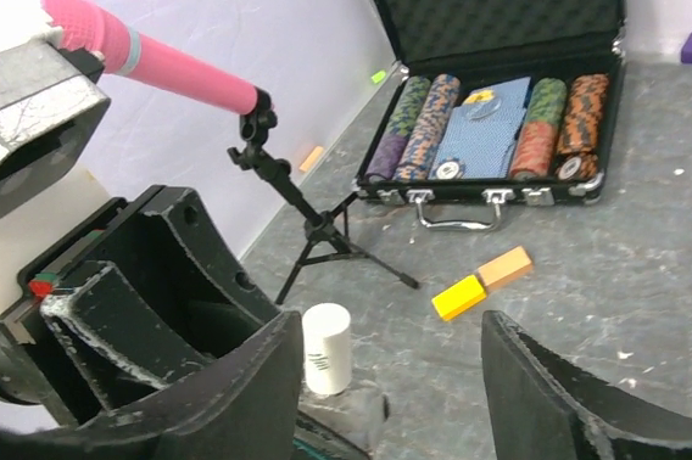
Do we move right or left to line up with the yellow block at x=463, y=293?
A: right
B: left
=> A
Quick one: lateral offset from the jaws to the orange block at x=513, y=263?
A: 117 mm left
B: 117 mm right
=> B
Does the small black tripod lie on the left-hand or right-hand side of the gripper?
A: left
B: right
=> A
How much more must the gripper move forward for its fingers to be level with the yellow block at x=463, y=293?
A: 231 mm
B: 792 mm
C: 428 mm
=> A
